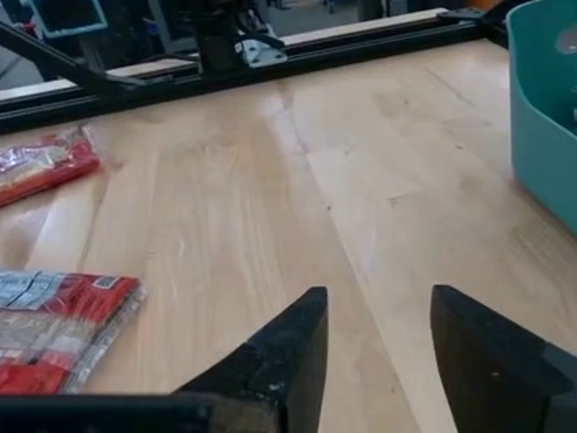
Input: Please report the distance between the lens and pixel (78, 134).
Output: Estimated at 19.6 in.
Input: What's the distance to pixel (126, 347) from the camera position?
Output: 10.6 in or so.
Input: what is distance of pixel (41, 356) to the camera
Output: Somewhere near 10.1 in.
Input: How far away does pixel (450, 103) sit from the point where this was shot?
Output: I'd say 17.7 in.
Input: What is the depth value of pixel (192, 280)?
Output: Somewhere near 12.0 in.
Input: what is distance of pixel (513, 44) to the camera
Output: I'd say 10.7 in.
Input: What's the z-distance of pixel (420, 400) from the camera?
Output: About 8.1 in from the camera.
